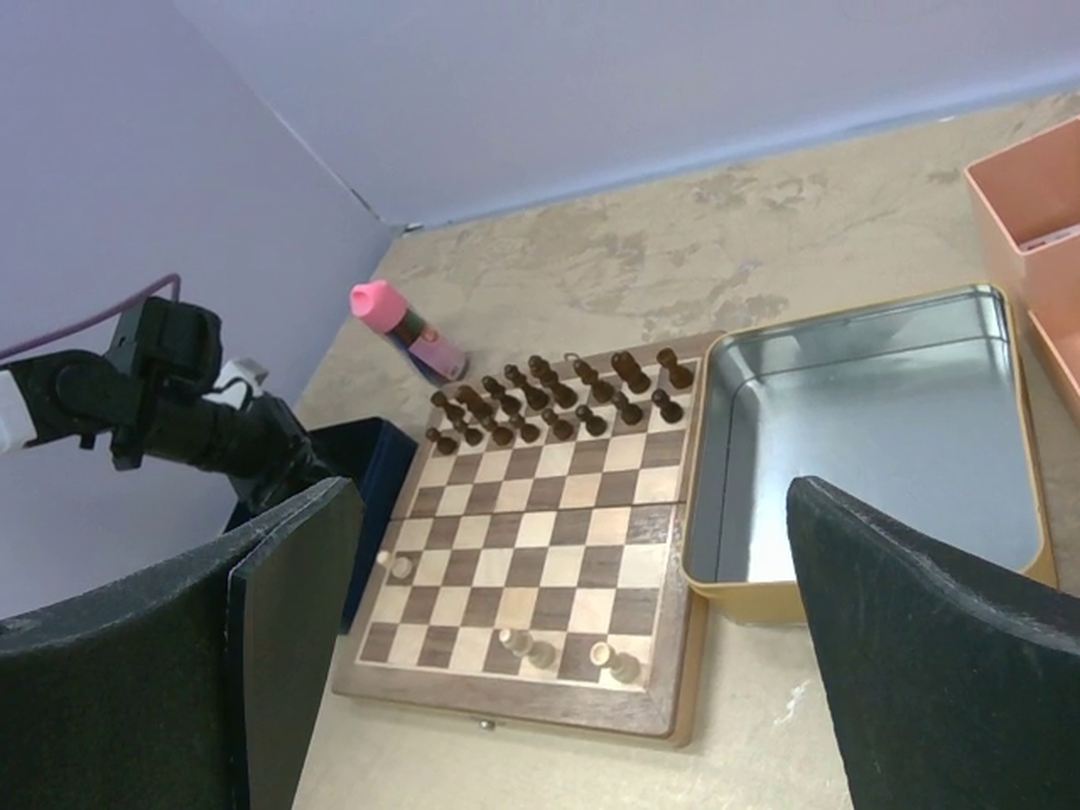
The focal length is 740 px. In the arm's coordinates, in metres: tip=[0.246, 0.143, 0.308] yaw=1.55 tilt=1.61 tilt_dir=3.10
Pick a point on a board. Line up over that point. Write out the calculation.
Board: pixel (532, 530)
Going straight down, the gripper lands at: (910, 804)
Error right in the image: about -0.202 m
Error up in the image: about 0.200 m
Image right, in the arm's axes = (cos(yaw), sin(yaw)) = (cos(1.55), sin(1.55)) = (0.021, 1.000)
Image up, in the arm's axes = (-sin(yaw), cos(yaw)) = (-1.000, 0.021)
Move = error right * image right + error up * image up = -0.202 * (0.021, 1.000) + 0.200 * (-1.000, 0.021) = (-0.204, -0.198) m
Goal = tip + move = (0.246, 0.143) + (-0.204, -0.198) = (0.042, -0.055) m
Distance to move = sqrt((-0.204)^2 + (-0.198)^2) = 0.284 m
Lined up already (within 0.02 m)? 0.284 >= 0.02, so no
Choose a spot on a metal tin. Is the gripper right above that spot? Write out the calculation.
Metal tin: pixel (866, 397)
Going straight down, the gripper lands at: (910, 804)
Error right in the image: about 0.041 m, after correcting for the viewing angle (in raw pixels, the point is left of the landing spot)
Error up in the image: about 0.234 m
Image right, in the arm's axes = (cos(yaw), sin(yaw)) = (cos(1.55), sin(1.55)) = (0.021, 1.000)
Image up, in the arm's axes = (-sin(yaw), cos(yaw)) = (-1.000, 0.021)
Move = error right * image right + error up * image up = 0.041 * (0.021, 1.000) + 0.234 * (-1.000, 0.021) = (-0.233, 0.046) m
Goal = tip + move = (0.246, 0.143) + (-0.233, 0.046) = (0.013, 0.189) m
Distance to move = sqrt((-0.233)^2 + 0.046^2) = 0.237 m
Lined up (within 0.02 m)? 0.237 >= 0.02, so no
